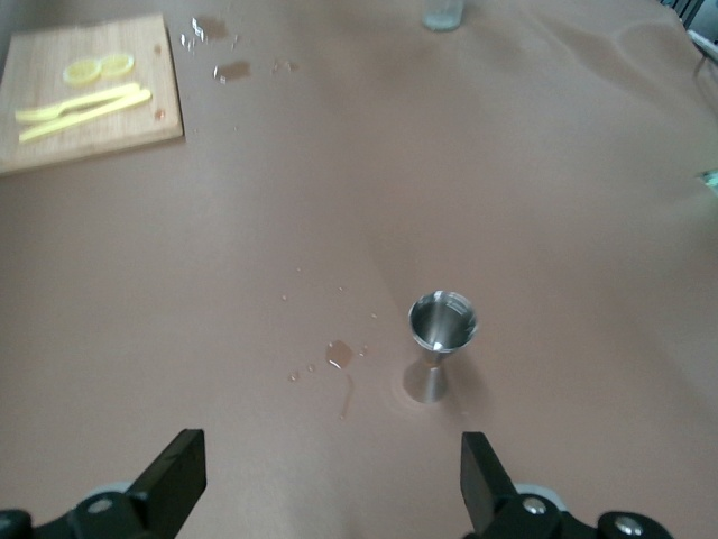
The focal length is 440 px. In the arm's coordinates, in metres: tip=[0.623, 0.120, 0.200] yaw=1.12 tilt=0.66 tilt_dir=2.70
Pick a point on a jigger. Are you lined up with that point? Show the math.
Jigger: pixel (440, 338)
Where the gripper would land if lowered vertically: (357, 498)
Error right in the image ≈ 0.072 m
Error up in the image ≈ 0.113 m
Image right, in the arm's axes = (cos(yaw), sin(yaw)) = (cos(1.12), sin(1.12)) = (0.436, 0.900)
Image up, in the arm's axes = (-sin(yaw), cos(yaw)) = (-0.900, 0.436)
Move = error right × image right + error up × image up = 0.072 × (0.436, 0.900) + 0.113 × (-0.900, 0.436) = (-0.070, 0.114) m
Target = tip + move = (0.623, 0.120) + (-0.070, 0.114) = (0.553, 0.234) m
Distance to move = √((-0.070)² + 0.114²) = 0.134 m
Lined up (within 0.02 m)? 0.134 ≥ 0.02, so no
